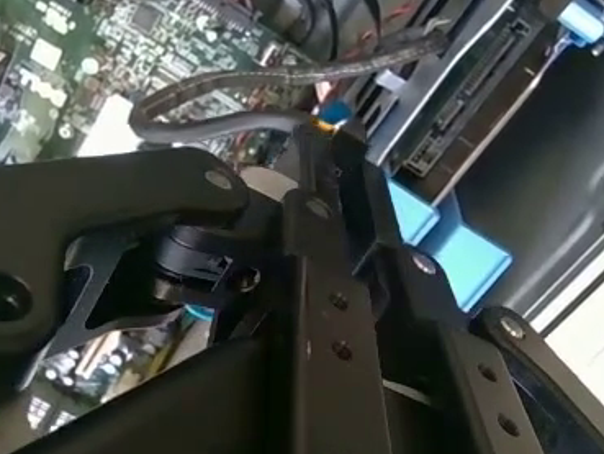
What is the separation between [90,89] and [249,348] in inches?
10.99

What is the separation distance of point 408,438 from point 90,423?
40 millimetres

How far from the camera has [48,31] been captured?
1.069 ft

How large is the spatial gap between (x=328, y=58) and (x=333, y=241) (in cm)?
23.0

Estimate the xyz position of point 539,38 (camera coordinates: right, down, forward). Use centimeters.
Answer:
(6.7, -5.3, 18.0)

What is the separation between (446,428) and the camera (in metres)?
0.087

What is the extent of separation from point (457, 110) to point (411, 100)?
0.023m

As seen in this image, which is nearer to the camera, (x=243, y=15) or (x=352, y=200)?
(x=352, y=200)

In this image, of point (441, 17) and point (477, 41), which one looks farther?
point (441, 17)

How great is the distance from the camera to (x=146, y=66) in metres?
0.328

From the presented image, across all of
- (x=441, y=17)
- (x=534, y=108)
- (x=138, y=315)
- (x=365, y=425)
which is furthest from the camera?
(x=534, y=108)

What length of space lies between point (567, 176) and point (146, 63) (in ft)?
0.686

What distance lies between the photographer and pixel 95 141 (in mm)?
345

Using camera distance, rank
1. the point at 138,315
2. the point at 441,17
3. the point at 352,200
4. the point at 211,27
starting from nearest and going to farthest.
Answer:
the point at 138,315, the point at 352,200, the point at 441,17, the point at 211,27

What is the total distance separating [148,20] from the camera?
31.7 cm

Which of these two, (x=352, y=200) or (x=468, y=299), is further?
(x=468, y=299)

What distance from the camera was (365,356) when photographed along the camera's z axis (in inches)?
3.36

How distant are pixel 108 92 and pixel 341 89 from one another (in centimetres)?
13.9

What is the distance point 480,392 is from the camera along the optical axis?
8.7cm

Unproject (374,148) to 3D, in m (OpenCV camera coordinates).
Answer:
(0.025, -0.027, 0.222)

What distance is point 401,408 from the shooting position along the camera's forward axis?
9.0cm

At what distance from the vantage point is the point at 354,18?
31.2 cm

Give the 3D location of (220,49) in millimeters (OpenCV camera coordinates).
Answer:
(-41, -88, 321)
